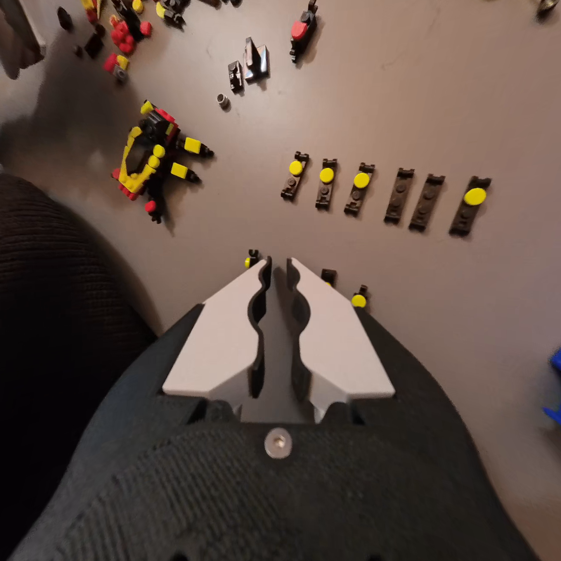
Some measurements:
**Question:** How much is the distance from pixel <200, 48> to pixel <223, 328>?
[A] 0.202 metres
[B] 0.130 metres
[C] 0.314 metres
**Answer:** [A]

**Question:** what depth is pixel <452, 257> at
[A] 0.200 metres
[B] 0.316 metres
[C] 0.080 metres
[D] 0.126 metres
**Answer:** [D]

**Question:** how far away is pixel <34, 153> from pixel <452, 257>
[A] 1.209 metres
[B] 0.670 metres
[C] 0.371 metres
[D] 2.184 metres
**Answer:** [C]

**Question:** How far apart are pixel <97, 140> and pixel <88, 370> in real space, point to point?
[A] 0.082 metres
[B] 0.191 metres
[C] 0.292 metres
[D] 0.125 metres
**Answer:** [B]

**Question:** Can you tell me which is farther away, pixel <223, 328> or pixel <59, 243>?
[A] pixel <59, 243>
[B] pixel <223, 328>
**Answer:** [A]

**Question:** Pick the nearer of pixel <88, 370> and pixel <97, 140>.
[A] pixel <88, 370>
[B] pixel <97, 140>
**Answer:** [A]

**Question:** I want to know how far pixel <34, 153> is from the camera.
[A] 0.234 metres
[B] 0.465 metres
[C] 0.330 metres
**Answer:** [A]

